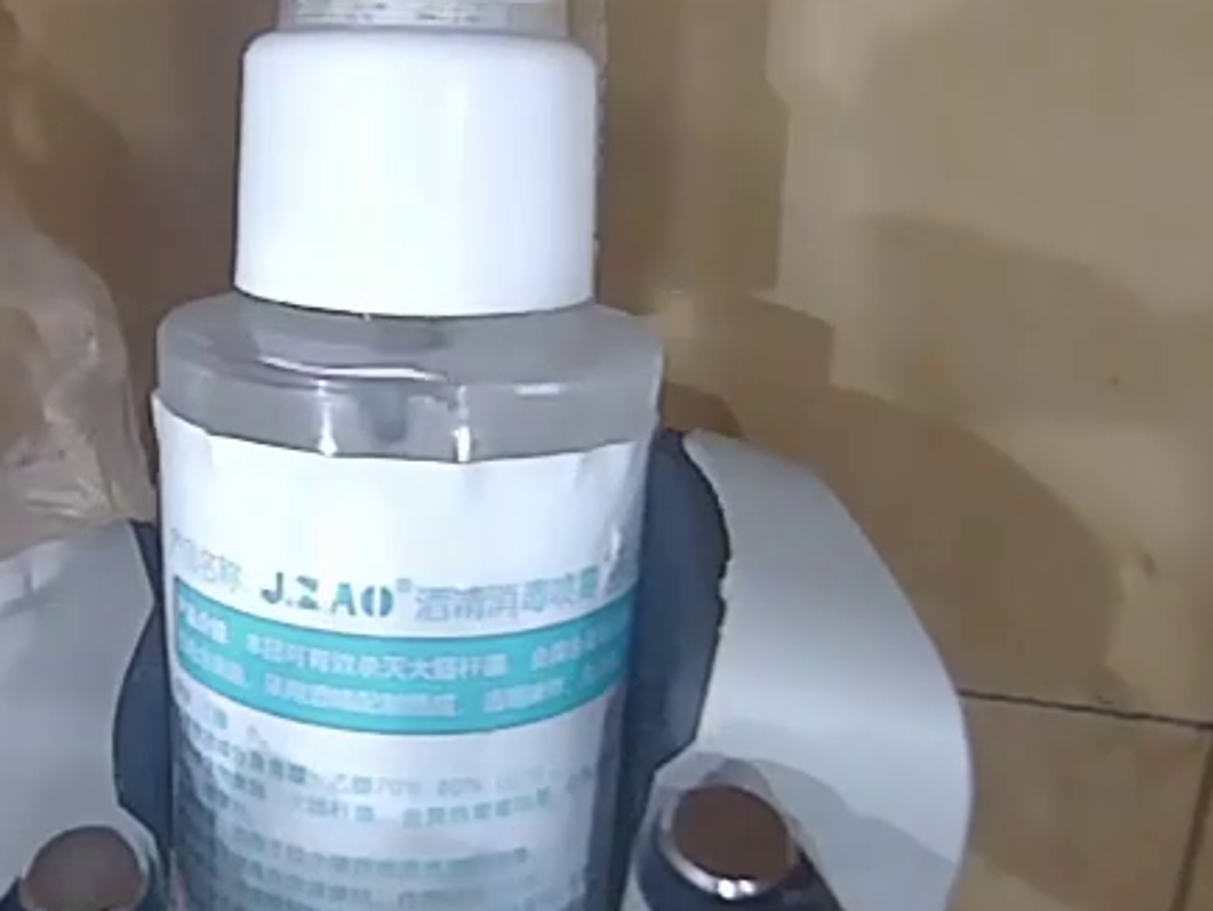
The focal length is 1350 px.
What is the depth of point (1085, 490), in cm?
11.9
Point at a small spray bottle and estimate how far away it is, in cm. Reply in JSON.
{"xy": [401, 437], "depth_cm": 9.3}
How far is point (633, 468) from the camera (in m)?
0.100
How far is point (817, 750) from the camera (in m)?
0.090
